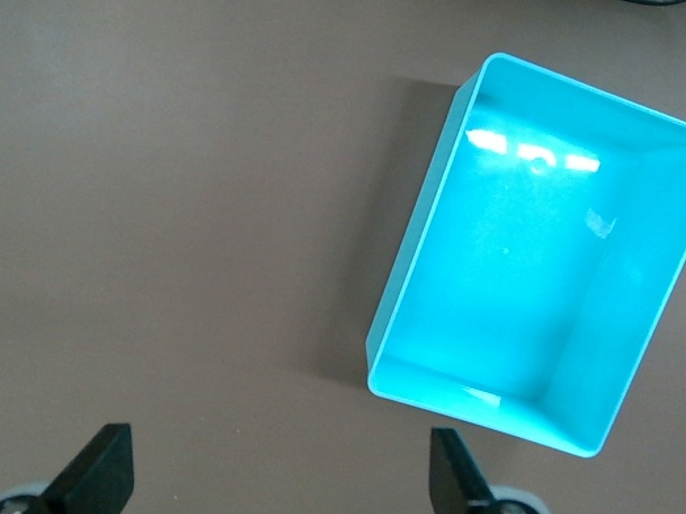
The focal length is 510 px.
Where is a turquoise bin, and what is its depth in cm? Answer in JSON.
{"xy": [565, 198], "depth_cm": 54.8}
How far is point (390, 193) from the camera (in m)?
0.54
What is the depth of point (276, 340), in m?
0.56
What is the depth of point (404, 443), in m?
0.58
